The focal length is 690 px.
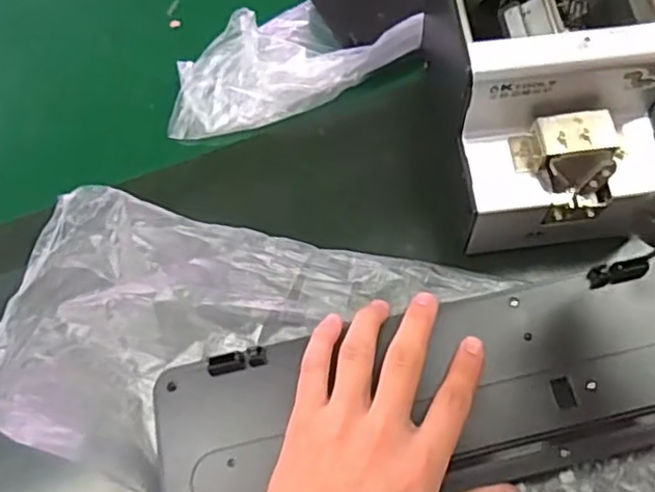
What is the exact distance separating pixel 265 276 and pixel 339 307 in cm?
5.6

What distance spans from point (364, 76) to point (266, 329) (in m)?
0.210

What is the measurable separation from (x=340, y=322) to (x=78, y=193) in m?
0.204

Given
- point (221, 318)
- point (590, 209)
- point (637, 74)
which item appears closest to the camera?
point (637, 74)

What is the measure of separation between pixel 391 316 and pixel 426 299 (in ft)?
0.086

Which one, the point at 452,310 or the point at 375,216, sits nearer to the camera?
the point at 452,310

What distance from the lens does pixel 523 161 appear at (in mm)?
429

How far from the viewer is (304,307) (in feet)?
1.579

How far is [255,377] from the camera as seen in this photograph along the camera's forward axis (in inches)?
18.16

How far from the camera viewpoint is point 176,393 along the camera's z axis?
0.455m

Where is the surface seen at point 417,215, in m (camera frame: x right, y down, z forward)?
(0.068, -0.025, 0.511)

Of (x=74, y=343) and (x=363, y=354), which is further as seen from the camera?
(x=74, y=343)

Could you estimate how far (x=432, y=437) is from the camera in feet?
1.310

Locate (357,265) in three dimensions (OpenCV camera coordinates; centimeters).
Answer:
(2.2, 1.1, 48.5)

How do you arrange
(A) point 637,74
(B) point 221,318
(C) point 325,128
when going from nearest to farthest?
(A) point 637,74
(B) point 221,318
(C) point 325,128

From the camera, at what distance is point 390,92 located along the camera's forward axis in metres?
0.534

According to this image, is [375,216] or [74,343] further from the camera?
[375,216]

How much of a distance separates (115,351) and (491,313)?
25.0cm

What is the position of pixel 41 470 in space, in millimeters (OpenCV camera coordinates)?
(-172, 133, 446)

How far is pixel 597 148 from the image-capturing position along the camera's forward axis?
15.97 inches

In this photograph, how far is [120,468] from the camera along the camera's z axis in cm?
44.1

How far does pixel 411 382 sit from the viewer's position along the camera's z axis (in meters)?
0.417

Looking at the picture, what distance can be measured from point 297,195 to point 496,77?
0.189 meters
